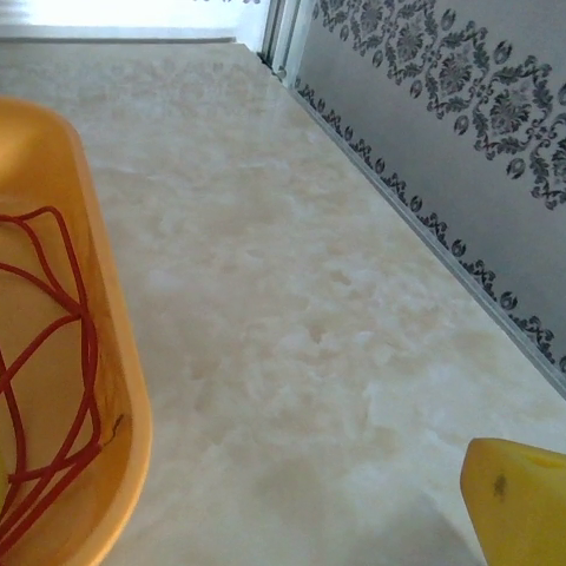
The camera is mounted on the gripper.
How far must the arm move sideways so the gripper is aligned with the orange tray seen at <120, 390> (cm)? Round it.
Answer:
Left: 4 cm
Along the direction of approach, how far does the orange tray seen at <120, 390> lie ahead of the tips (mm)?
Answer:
55 mm
